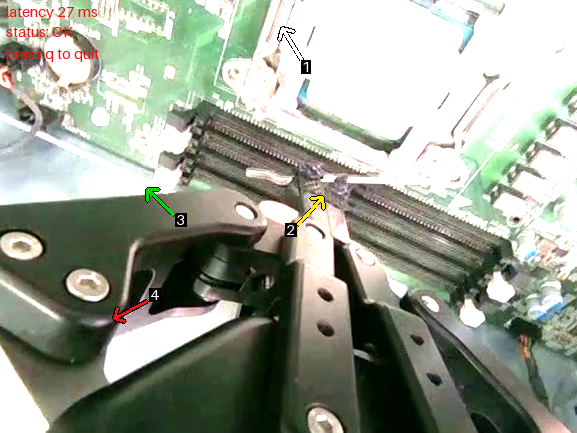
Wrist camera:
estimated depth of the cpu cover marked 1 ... 0.160 metres
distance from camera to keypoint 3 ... 0.212 metres
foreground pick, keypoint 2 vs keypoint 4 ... keypoint 4
